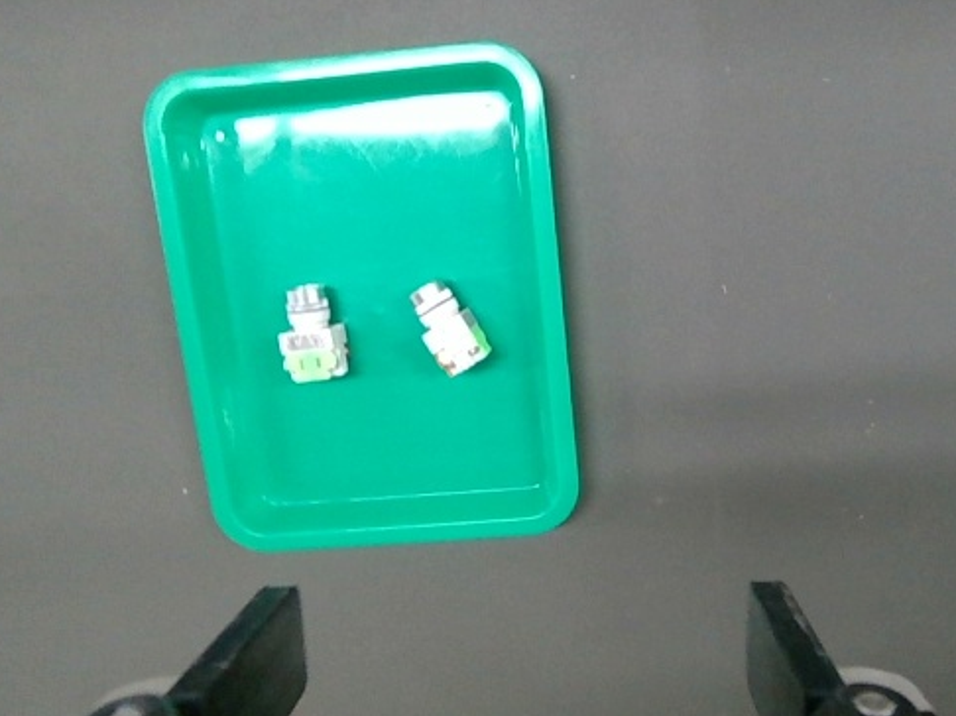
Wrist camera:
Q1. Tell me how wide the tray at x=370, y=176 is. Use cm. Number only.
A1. 26.4

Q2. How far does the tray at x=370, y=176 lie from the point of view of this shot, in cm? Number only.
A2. 52.3

